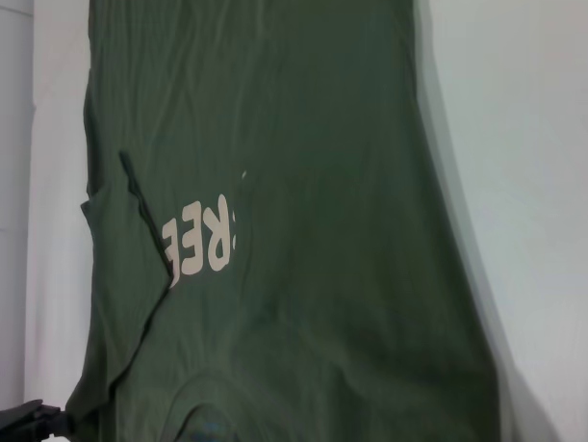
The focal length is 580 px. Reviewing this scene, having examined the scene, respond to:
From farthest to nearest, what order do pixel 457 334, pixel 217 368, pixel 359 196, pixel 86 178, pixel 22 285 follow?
pixel 22 285, pixel 86 178, pixel 217 368, pixel 359 196, pixel 457 334

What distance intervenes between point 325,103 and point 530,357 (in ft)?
0.545

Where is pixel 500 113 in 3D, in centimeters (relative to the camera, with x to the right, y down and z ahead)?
(8.6, -4.5, 24.2)

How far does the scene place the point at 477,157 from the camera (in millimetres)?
250

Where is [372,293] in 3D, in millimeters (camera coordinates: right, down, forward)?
(38, 35, 281)

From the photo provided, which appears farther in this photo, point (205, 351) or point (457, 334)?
point (205, 351)

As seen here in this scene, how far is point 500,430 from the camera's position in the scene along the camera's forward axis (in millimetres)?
236

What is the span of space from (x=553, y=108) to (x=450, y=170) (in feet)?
0.168

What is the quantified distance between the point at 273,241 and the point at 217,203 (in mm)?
83

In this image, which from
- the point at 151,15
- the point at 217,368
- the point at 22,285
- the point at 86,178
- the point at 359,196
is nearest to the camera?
the point at 359,196

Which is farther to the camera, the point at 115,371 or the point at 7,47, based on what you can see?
the point at 7,47

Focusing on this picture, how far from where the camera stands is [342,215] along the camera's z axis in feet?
0.995

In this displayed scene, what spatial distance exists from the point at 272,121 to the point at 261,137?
0.015m

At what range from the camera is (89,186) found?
66.1cm

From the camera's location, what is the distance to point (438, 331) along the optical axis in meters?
0.254

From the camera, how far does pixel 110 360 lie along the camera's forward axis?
23.15 inches

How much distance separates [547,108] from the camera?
0.743 feet

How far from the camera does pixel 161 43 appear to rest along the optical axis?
0.525 metres

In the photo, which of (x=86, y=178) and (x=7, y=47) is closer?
(x=86, y=178)

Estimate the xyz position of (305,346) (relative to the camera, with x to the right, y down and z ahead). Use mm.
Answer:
(6, 69, 319)

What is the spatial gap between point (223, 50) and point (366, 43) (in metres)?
0.159

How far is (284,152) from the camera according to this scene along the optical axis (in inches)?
13.77

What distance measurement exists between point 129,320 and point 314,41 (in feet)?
1.106
